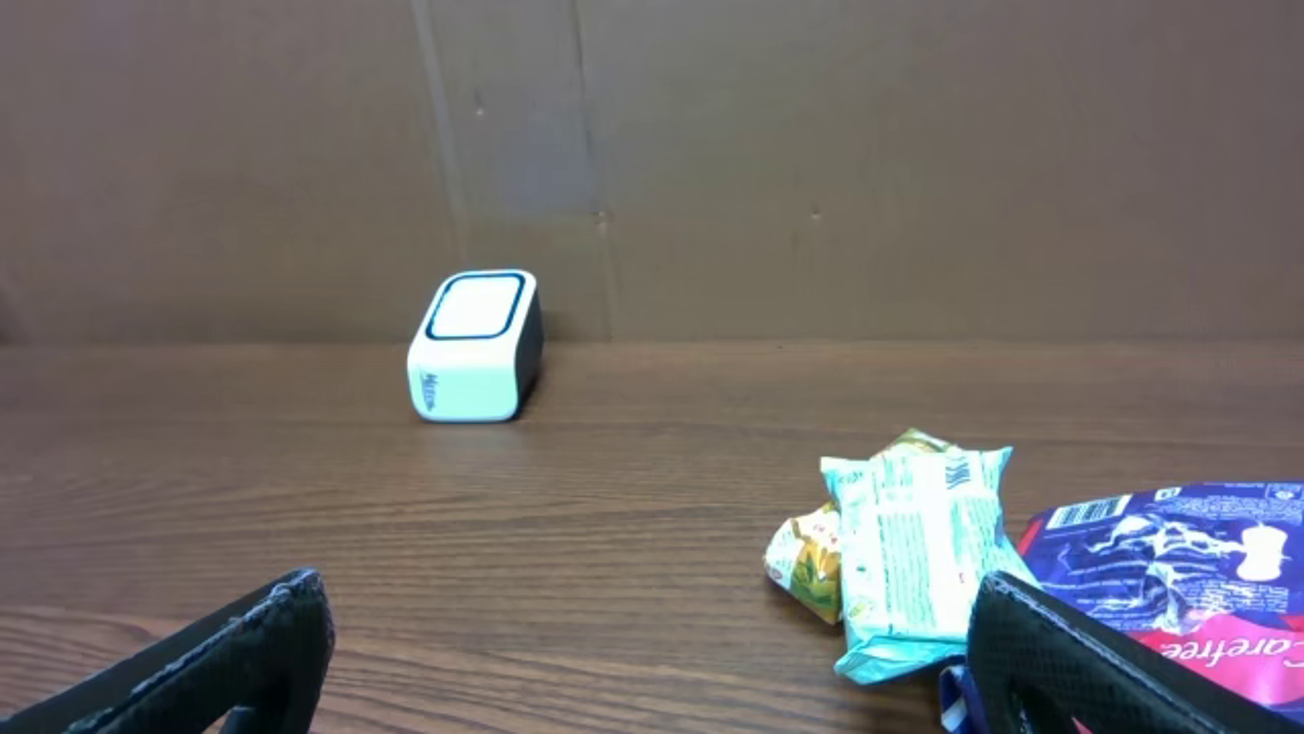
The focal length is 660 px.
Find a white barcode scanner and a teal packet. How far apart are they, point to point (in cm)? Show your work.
White barcode scanner: pixel (477, 343), depth ~ 52.5 cm
Teal packet: pixel (926, 541), depth ~ 26.4 cm
Difference across the image ~ 26.1 cm
Depth difference = 52.5 - 26.4 = 26.1 cm
Straight-line distance = sqrt(difference across the image**2 + depth difference**2) = sqrt(26.1**2 + 26.1**2) = 36.9 cm
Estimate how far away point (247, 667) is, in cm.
7.6
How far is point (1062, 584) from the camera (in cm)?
25.5
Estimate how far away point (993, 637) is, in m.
0.09
